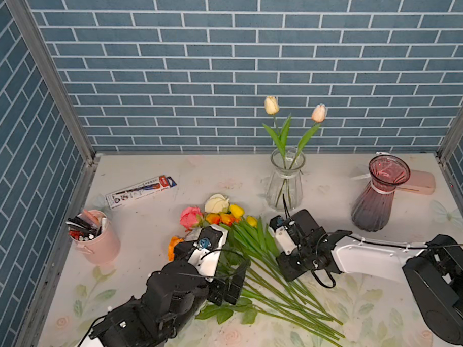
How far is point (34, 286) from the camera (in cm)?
97.8
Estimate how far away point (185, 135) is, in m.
1.210
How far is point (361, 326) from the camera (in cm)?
87.9
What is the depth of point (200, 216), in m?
1.012
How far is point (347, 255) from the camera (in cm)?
66.2
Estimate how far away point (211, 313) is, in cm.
86.5
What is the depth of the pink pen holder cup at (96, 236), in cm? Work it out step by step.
Actual size ≈ 9.8 cm
Opposite edges: (79, 250), (112, 223)
Size in pixels = √((112 − 79)² + (250 − 223)²) = 43 px
Focal length ≈ 370 px
Depth = focal length × actual size / size in pixels = 370 × 9.8 / 43 = 84.3 cm
